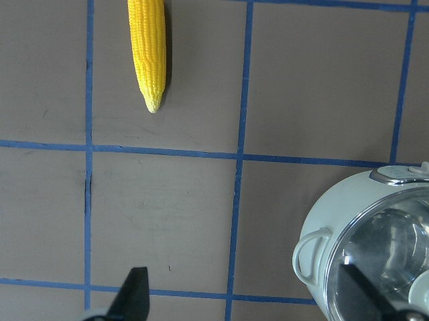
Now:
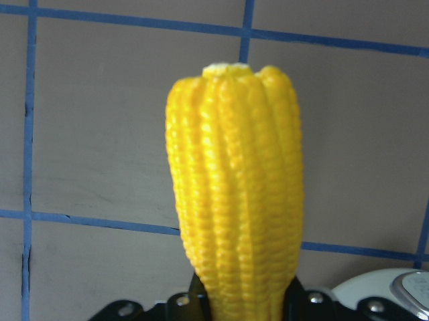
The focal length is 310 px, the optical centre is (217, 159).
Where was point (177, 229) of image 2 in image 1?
[205, 152]
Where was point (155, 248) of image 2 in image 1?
[188, 168]
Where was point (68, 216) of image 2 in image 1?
[120, 146]
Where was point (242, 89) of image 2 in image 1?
out of view
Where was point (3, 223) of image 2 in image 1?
[70, 155]
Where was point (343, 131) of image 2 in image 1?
[328, 69]
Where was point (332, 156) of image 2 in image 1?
[320, 89]
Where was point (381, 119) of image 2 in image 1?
[356, 58]
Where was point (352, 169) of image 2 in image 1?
[337, 98]
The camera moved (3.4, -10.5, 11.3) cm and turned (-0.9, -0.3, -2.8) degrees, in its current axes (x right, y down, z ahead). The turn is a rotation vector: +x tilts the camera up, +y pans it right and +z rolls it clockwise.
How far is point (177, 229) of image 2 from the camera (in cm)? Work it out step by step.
Match in image 1: (205, 152)
Lens distortion: small
Corrected for the turn = (205, 152) rotated by (0.9, 0.3, 2.8) degrees = (207, 147)
Shift in y = 147 - 229 = -82 px
Pixels from centre = 147 - 159 = -12 px
Depth = (focal length × move down - pixels from centre × move ahead) / shift = (310 × (-10.5) - (-12) × 11.3) / (-82) = (-3255 - (-135.6)) / (-82) = -3119.4 / (-82) = 38.0 cm
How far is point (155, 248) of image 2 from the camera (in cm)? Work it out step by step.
Match in image 1: (188, 168)
Lens distortion: small
Corrected for the turn = (188, 168) rotated by (0.9, 0.3, 2.8) degrees = (189, 162)
Shift in y = 162 - 248 = -86 px
Pixels from centre = 162 - 159 = 3 px
Depth = (focal length × move down - pixels from centre × move ahead) / shift = (310 × (-10.5) - 3 × 11.3) / (-86) = (-3255 - 33.9) / (-86) = -3288.9 / (-86) = 38.2 cm
